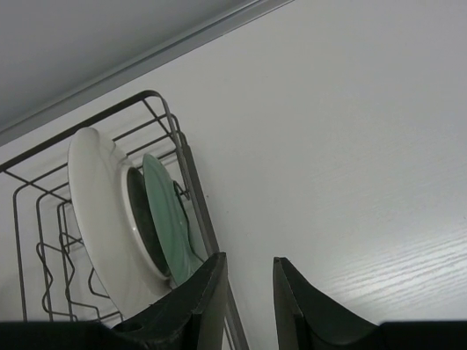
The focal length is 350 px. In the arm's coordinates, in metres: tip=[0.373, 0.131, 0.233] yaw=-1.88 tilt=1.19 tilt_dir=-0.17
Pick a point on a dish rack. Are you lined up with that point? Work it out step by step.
Dish rack: at (39, 273)
Where the gripper would land, going straight down: (323, 300)
Error right in the picture ~ -0.383 m
Error up in the picture ~ 0.046 m
Picture right, in the arm's axes = (cos(yaw), sin(yaw)) = (cos(-1.88), sin(-1.88)) = (-0.304, -0.953)
Picture up, in the arm's axes = (-sin(yaw), cos(yaw)) = (0.953, -0.304)
Move = error right * picture right + error up * picture up = -0.383 * (-0.304, -0.953) + 0.046 * (0.953, -0.304) = (0.160, 0.351) m
New position = tip + move = (0.373, 0.131) + (0.160, 0.351) = (0.533, 0.482) m
Length of the move = sqrt(0.160**2 + 0.351**2) = 0.386 m
Lined up (within 0.02 m)? 0.386 >= 0.02, so no
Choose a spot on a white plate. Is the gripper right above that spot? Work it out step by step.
White plate: at (128, 274)
Where the gripper would land, going straight down: (323, 300)
Error right in the picture ~ -0.129 m
Error up in the picture ~ 0.013 m
Picture right, in the arm's axes = (cos(yaw), sin(yaw)) = (cos(-1.88), sin(-1.88)) = (-0.304, -0.953)
Picture up, in the arm's axes = (-sin(yaw), cos(yaw)) = (0.953, -0.304)
Move = error right * picture right + error up * picture up = -0.129 * (-0.304, -0.953) + 0.013 * (0.953, -0.304) = (0.052, 0.119) m
New position = tip + move = (0.373, 0.131) + (0.052, 0.119) = (0.425, 0.250) m
Length of the move = sqrt(0.052**2 + 0.119**2) = 0.130 m
Lined up (within 0.02 m)? 0.130 >= 0.02, so no
